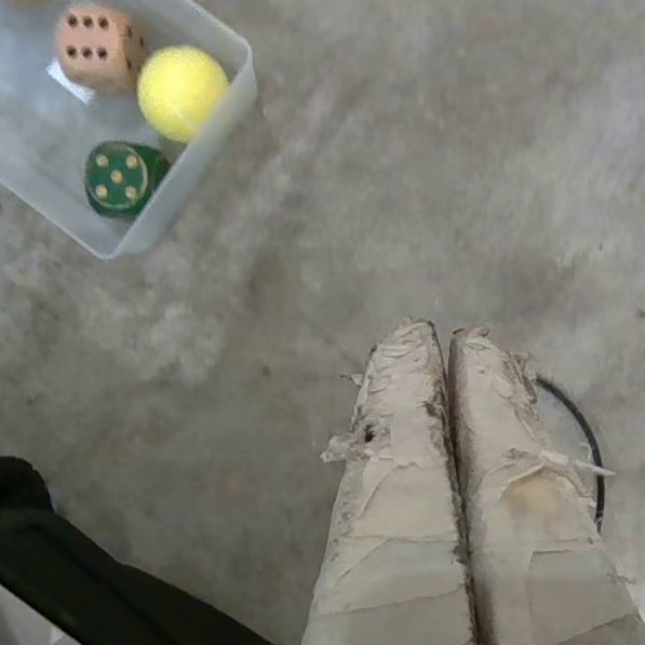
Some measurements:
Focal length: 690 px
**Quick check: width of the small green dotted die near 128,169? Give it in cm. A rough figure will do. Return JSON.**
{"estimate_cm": 5}

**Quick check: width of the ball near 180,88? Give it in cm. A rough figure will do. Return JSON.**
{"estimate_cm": 6}

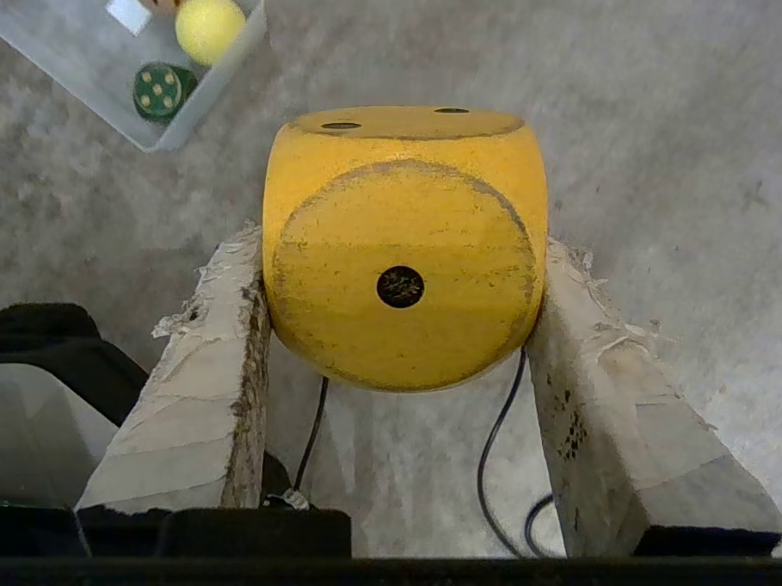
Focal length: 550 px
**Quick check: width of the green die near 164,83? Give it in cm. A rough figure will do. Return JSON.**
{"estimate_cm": 5}

